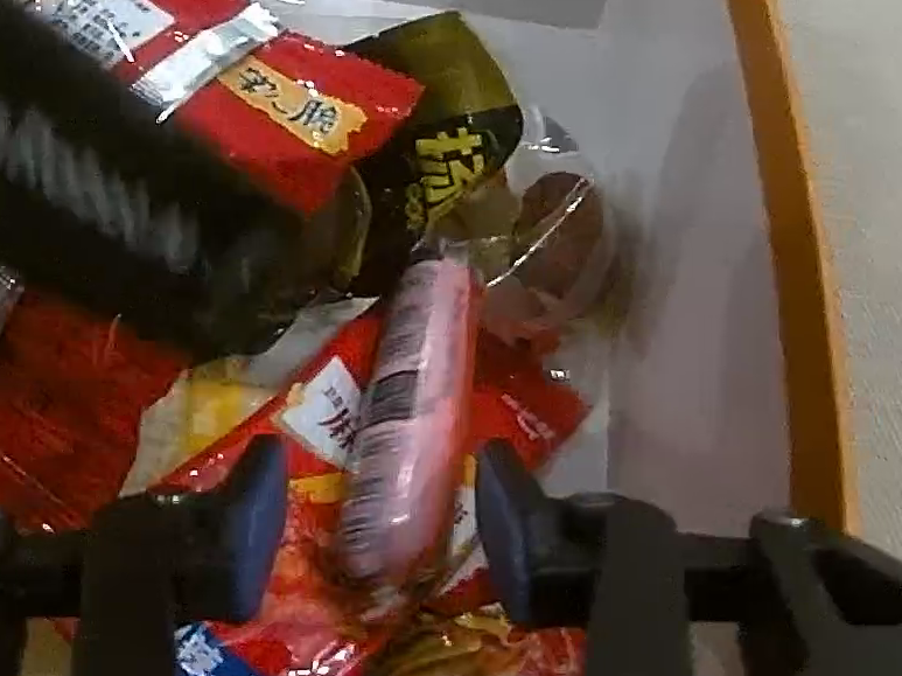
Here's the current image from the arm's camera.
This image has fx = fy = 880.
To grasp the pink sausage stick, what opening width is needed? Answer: about 22 millimetres
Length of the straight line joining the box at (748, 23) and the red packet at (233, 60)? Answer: about 102 millimetres
